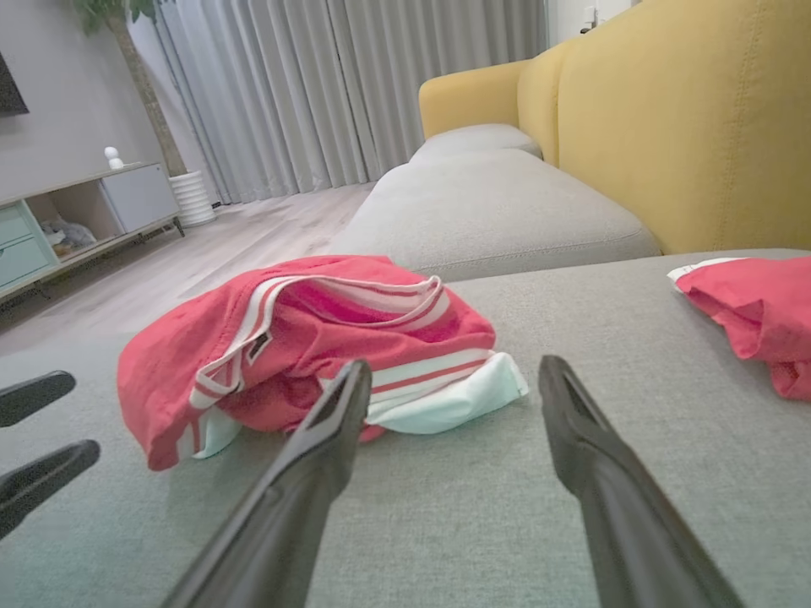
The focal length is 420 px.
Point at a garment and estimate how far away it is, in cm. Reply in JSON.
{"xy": [231, 364], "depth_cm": 20.8}
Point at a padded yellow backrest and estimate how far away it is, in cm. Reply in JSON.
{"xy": [764, 112], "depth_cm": 46.6}
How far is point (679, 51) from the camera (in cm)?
56.2
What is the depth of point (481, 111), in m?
2.511
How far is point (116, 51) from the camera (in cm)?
267.3
